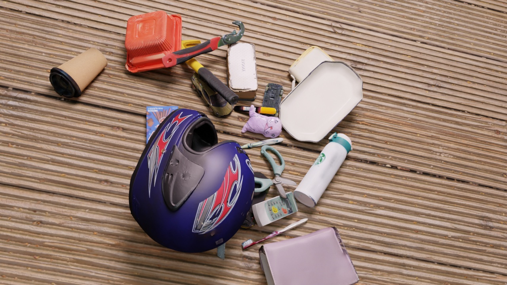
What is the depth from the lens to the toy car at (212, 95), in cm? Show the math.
Opposite edges: (191, 78), (230, 113)
True size across the line of sight ≈ 15.1 cm
Apparent size = √((230 − 191)² + (113 − 78)²) = 52 px
Focal length ≈ 360 px
Depth = focal length × true size ÷ apparent size = 360 × 15.1 ÷ 52 = 104.5 cm
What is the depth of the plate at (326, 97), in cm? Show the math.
Opposite edges: (287, 132), (353, 69)
True size across the line of sight ≈ 26.4 cm
Apparent size = √((353 − 287)² + (132 − 69)²) = 91 px
Depth = focal length × true size ÷ apparent size = 360 × 26.4 ÷ 91 = 104.4 cm
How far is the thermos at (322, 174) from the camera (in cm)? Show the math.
Opposite edges: (346, 135), (301, 203)
True size across the line of sight ≈ 22.2 cm
Apparent size = √((346 − 301)² + (203 − 135)²) = 82 px
Depth = focal length × true size ÷ apparent size = 360 × 22.2 ÷ 82 = 97.5 cm
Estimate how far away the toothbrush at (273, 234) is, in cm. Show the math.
Opposite edges: (241, 247), (308, 218)
True size across the line of sight ≈ 18.4 cm
Apparent size = √((308 − 241)² + (247 − 218)²) = 73 px
Depth = focal length × true size ÷ apparent size = 360 × 18.4 ÷ 73 = 90.7 cm
